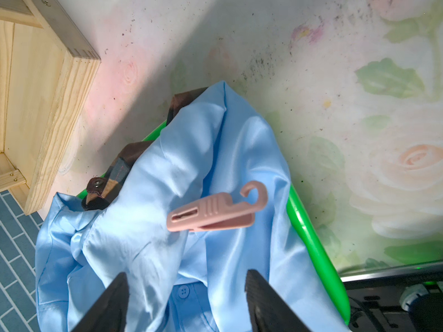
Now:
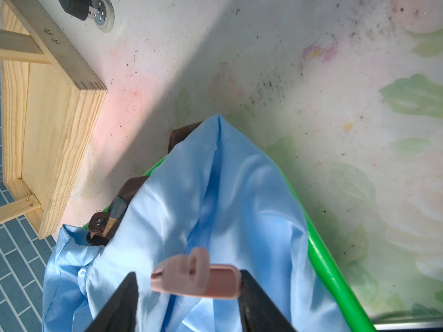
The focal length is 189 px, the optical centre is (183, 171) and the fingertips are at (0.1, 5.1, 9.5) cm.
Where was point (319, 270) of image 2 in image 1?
[293, 220]
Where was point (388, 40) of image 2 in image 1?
[365, 25]
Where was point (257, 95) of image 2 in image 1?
[250, 71]
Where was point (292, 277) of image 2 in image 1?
[273, 222]
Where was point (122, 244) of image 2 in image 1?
[129, 201]
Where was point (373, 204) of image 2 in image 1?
[342, 173]
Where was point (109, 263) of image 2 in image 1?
[115, 220]
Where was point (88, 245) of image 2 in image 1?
[83, 211]
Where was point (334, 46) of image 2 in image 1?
[320, 28]
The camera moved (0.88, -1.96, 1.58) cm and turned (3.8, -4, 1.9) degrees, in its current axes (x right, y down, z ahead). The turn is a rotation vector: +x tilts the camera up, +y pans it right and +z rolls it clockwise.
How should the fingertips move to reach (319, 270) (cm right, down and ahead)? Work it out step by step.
Match in image 1: (293, 220)
Lens distortion: small, but non-square pixels can throw off triangulation
Depth by eye ≈ 13.5 cm
Right of the camera ≈ 9.7 cm
Down from the camera ≈ 6.6 cm
Offset = (right, down, depth) − fingertips = (9.7, 6.6, 13.5) − (0.1, 5.1, 9.5) = (9.6, 1.5, 4.0) cm
Between the fingers? no
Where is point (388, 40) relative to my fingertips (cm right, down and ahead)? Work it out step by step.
Match in image 1: (365, 25)
Lens distortion: small, but non-square pixels can throw off triangulation
Depth by eye ≈ 15.1 cm
Right of the camera ≈ 16.4 cm
Down from the camera ≈ -9.8 cm
Offset = (right, down, depth) − fingertips = (16.4, -9.8, 15.1) − (0.1, 5.1, 9.5) = (16.3, -14.9, 5.6) cm
Between the fingers? no
